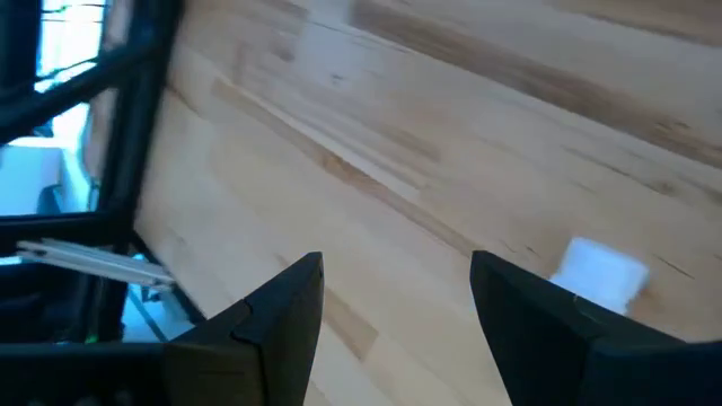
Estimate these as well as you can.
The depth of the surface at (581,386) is 6.1 cm.
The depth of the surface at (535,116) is 20.0 cm.
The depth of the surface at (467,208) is 22.4 cm.
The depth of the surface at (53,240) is 40.0 cm.
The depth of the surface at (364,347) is 27.2 cm.
